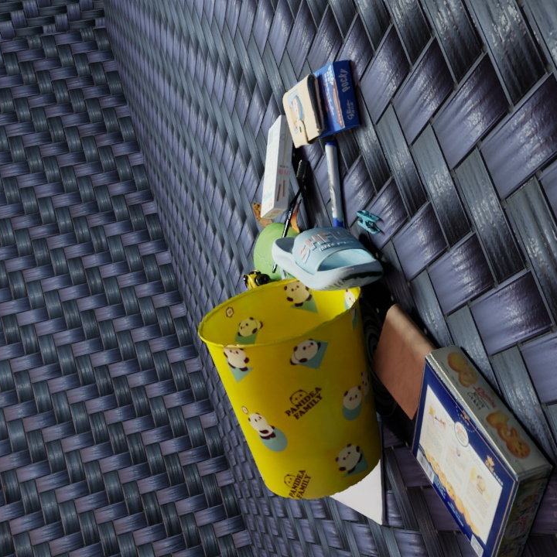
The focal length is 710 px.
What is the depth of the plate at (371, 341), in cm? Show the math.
Opposite edges: (371, 304), (386, 416)
Physical size across the line of sight ≈ 16.3 cm
Size in the image = √((386 - 371)² + (416 - 304)²) = 113 px
Depth = focal length · physical size / size in the image = 710 · 16.3 / 113 = 102.4 cm
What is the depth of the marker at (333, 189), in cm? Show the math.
Opposite edges: (330, 140), (339, 227)
Physical size across the line of sight ≈ 12.7 cm
Size in the image = √((339 - 330)² + (227 - 140)²) = 87 px
Depth = focal length · physical size / size in the image = 710 · 12.7 / 87 = 103.6 cm
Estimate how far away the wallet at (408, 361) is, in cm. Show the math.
Opposite edges: (396, 304), (412, 419)
Physical size across the line of sight ≈ 14.7 cm
Size in the image = √((412 - 396)² + (419 - 304)²) = 116 px
Depth = focal length · physical size / size in the image = 710 · 14.7 / 116 = 90.0 cm
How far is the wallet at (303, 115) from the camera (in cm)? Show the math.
Opposite edges: (297, 82), (308, 144)
Physical size across the line of sight ≈ 8.8 cm
Size in the image = √((308 - 297)² + (144 - 82)²) = 63 px
Depth = focal length · physical size / size in the image = 710 · 8.8 / 63 = 99.2 cm
